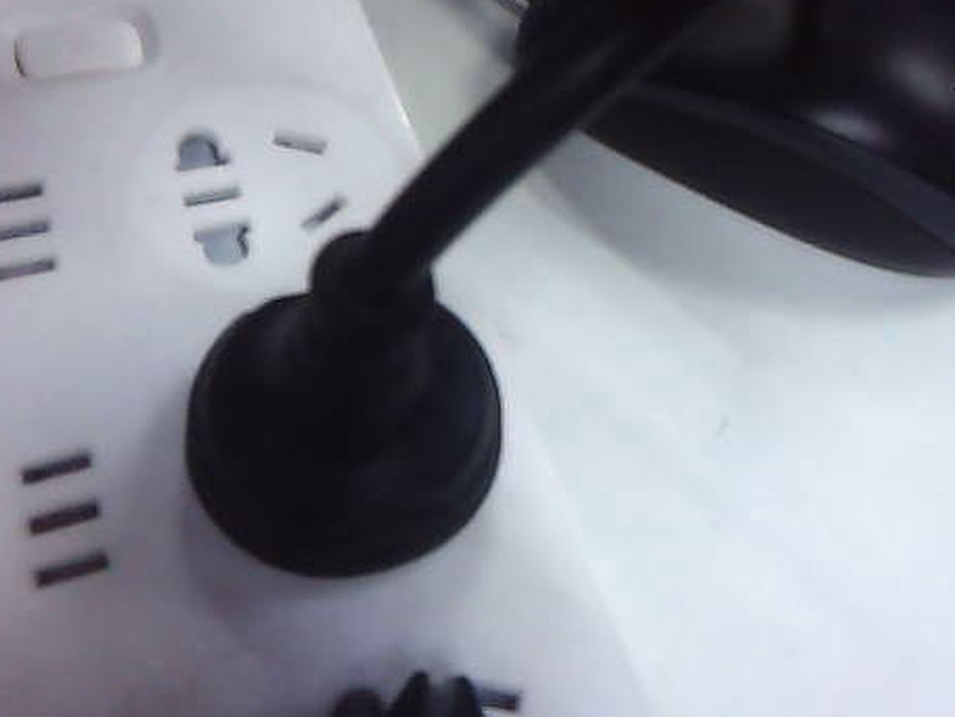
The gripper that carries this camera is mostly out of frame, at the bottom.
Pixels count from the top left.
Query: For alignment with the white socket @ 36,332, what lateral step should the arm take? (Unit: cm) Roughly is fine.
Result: Left: 5 cm.
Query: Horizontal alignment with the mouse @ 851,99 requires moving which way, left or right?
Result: Right.
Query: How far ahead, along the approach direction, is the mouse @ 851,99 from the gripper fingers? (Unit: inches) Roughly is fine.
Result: 3 in.
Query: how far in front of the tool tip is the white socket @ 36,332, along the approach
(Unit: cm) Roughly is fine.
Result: 4 cm.
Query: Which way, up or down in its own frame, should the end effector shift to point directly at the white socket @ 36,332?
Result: Up.
